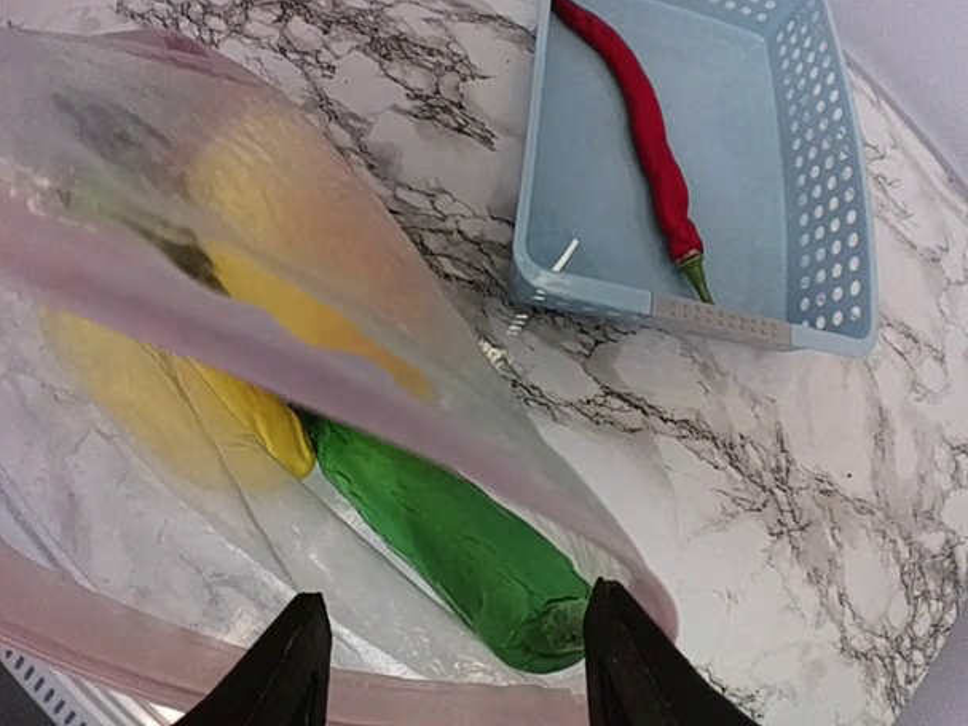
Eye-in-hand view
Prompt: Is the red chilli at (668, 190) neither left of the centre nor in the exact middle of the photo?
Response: Yes

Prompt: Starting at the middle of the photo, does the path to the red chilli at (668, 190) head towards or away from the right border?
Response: Towards

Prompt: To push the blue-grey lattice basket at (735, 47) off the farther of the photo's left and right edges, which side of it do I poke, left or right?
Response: Right

